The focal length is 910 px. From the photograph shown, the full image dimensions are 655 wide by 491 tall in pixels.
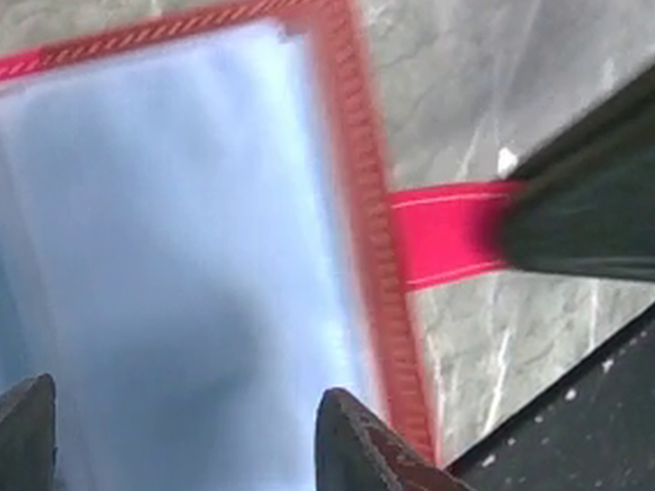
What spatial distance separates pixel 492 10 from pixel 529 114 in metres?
0.033

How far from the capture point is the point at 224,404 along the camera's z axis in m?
0.191

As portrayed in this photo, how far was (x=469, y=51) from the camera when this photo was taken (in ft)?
0.836

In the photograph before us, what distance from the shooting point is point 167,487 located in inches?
7.41

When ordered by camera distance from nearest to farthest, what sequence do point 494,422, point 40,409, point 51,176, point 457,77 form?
1. point 40,409
2. point 51,176
3. point 457,77
4. point 494,422

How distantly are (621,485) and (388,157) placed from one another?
0.511ft

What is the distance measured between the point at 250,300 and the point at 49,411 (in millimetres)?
56

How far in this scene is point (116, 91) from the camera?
0.580 ft

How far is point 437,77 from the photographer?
24.7 cm

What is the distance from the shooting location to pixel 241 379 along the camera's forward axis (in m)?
0.191

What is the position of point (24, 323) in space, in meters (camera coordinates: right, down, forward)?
(-0.059, 0.015, 0.169)

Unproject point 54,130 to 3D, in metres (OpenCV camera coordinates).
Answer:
(-0.053, -0.022, 0.171)

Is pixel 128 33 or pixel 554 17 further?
pixel 554 17

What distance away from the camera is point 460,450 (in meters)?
0.264

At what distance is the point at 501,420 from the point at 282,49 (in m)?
0.146

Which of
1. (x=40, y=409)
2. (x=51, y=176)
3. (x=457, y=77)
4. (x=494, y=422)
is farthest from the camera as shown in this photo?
(x=494, y=422)

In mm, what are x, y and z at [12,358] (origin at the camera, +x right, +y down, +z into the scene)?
(-61, 22, 168)

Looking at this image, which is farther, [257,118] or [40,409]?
[257,118]

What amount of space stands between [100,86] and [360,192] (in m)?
0.056

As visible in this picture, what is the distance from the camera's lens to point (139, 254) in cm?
18.1

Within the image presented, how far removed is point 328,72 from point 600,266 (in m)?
0.064

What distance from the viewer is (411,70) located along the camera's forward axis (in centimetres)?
24.1

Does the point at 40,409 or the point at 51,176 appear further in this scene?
the point at 51,176
